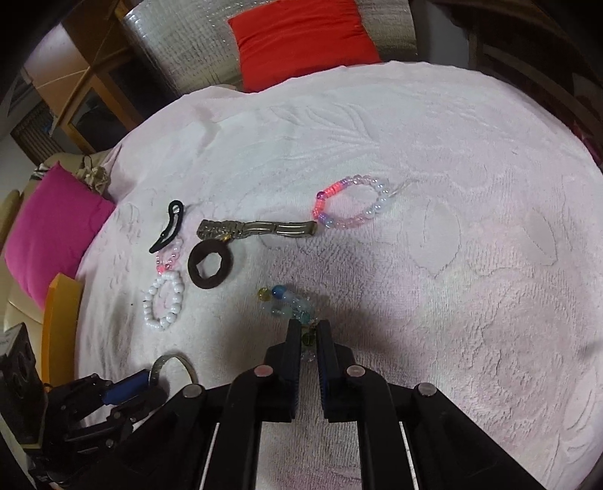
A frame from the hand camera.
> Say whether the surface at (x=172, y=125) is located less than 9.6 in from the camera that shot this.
no
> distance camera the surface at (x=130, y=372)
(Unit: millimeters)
176 mm, roughly.
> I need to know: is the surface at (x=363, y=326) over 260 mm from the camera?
no
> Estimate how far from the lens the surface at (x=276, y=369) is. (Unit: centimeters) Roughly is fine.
Estimated at 8 cm.
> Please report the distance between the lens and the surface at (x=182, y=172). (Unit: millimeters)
The depth is 316 mm.
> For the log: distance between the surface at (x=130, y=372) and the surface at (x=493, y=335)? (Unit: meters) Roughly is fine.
Estimated: 0.32 m.
